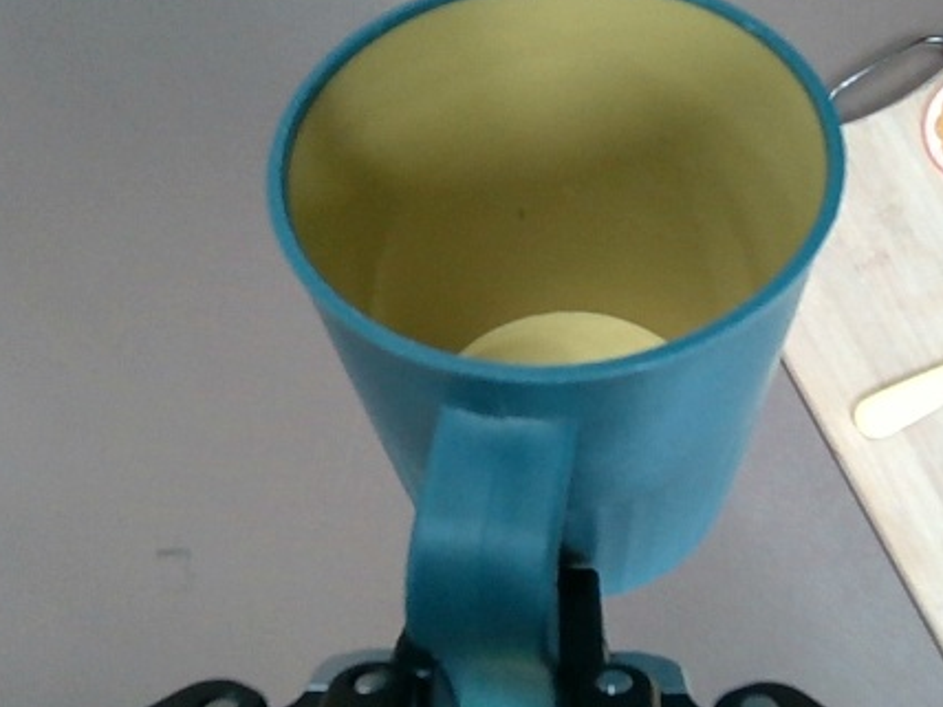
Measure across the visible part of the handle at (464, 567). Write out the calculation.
Actual span ≈ 1.8 cm
Endpoints: (408, 563), (555, 574)
Span in pixels = √((555 - 408)² + (574 - 563)²) = 147 px
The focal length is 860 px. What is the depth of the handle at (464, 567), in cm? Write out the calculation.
Depth = focal length × actual span / span in pixels = 860 × 1.8 / 147 = 10.5 cm
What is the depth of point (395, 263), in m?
0.169
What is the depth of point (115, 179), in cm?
46.1
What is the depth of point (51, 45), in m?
0.454
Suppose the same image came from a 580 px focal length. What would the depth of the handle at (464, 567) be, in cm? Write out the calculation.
Depth = focal length × actual span / span in pixels = 580 × 1.8 / 147 = 7.1 cm
